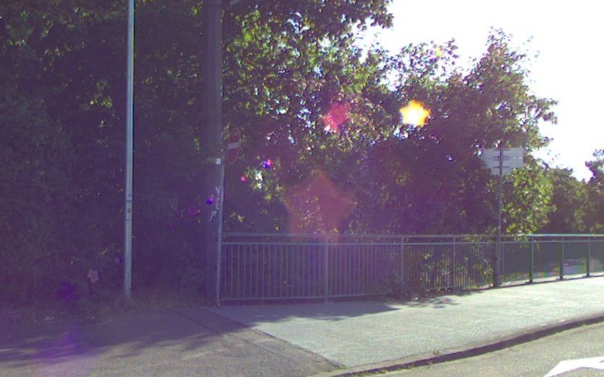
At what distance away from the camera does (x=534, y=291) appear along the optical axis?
57.8 ft

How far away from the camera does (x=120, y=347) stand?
898cm

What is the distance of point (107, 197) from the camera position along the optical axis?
13.8 metres

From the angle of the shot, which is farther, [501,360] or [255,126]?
[255,126]

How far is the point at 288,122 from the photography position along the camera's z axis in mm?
17551

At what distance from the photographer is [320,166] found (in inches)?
577

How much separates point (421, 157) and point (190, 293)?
8.93 metres

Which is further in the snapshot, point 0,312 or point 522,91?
point 522,91

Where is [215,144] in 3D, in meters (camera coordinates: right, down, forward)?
(-1.64, -0.82, 13.66)

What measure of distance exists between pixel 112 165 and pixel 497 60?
13.0m

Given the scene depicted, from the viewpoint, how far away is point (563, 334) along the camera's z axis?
1170cm

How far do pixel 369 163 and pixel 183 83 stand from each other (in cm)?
460

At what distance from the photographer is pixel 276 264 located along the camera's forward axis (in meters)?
14.4

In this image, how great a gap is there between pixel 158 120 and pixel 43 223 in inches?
148

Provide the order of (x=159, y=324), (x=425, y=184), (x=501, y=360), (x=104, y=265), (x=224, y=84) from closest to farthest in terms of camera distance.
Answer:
(x=501, y=360), (x=159, y=324), (x=104, y=265), (x=224, y=84), (x=425, y=184)

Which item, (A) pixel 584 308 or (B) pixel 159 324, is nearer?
(B) pixel 159 324

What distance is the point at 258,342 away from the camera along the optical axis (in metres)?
9.54

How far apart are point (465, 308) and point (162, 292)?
18.2 feet

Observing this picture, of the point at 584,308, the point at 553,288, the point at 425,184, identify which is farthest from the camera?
the point at 425,184

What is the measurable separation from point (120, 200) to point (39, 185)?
247 centimetres

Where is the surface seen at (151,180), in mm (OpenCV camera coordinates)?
(-2901, -161, 13718)

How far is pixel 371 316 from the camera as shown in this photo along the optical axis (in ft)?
39.8

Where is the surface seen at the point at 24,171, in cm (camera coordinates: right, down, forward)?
(-457, -30, 1130)
